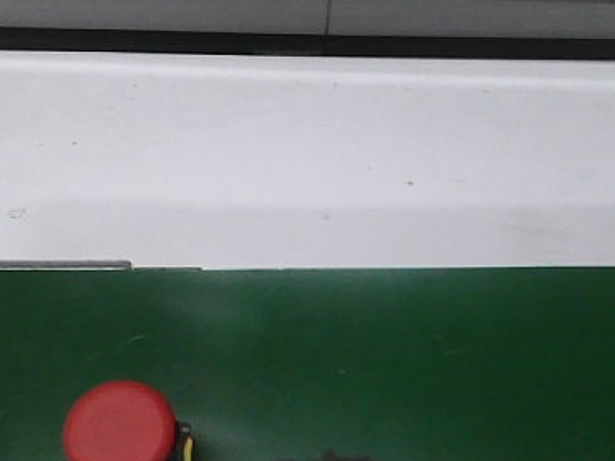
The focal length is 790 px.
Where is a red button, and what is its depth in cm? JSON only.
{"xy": [118, 429], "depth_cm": 30.6}
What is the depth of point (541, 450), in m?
0.35
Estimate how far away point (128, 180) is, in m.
0.47
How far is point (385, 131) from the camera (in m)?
0.49
